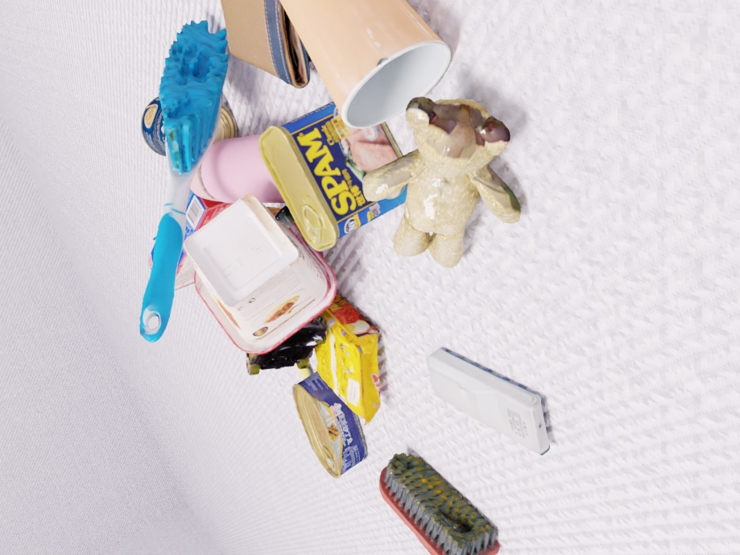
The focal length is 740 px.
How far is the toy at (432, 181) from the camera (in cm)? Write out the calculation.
Edges: (445, 99), (445, 267)
True size ≈ 11.3 cm
Size in the image = 267 - 99 = 168 px
Distance = focal length × true size / size in the image = 740 × 11.3 / 168 = 49.8 cm
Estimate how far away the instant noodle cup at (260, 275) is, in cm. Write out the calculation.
Edges: (212, 217), (298, 330)
True size ≈ 12.9 cm
Size in the image = √((298 - 212)² + (330 - 217)²) = 142 px
Distance = focal length × true size / size in the image = 740 × 12.9 / 142 = 67.2 cm
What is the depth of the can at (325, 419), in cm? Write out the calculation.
Edges: (304, 379), (355, 465)
True size ≈ 12.8 cm
Size in the image = √((355 - 304)² + (465 - 379)²) = 100 px
Distance = focal length × true size / size in the image = 740 × 12.8 / 100 = 94.7 cm
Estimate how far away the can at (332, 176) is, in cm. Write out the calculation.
Edges: (311, 111), (366, 224)
True size ≈ 9.8 cm
Size in the image = √((366 - 311)² + (224 - 111)²) = 126 px
Distance = focal length × true size / size in the image = 740 × 9.8 / 126 = 57.6 cm
